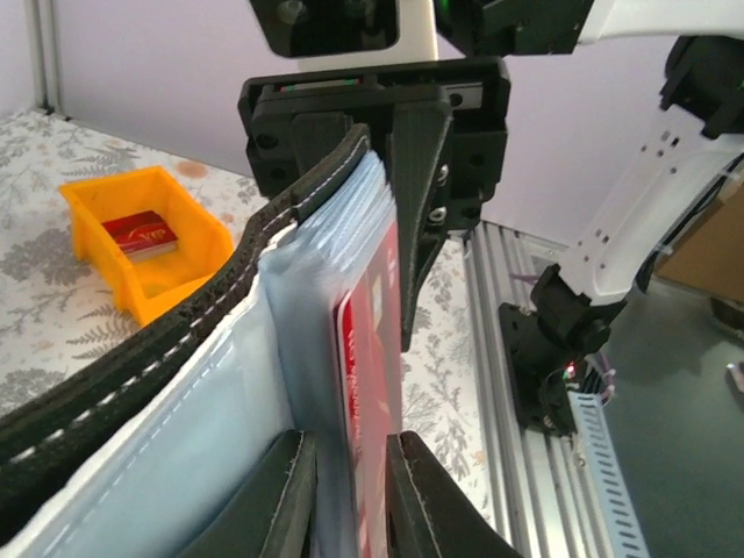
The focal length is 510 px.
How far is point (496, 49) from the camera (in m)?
0.241
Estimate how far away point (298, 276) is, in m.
0.086
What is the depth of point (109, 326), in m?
0.508
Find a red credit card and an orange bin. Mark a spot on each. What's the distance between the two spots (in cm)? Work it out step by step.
Red credit card: at (140, 231), depth ≈ 58.9 cm
Orange bin: at (201, 238), depth ≈ 57.4 cm
Offset in the image plane ≈ 7.8 cm
Depth offset = 58.9 − 57.4 = 1.5 cm
Total distance = √(offset in the image plane² + depth offset²) = √(7.8² + 1.5²) = 7.9 cm
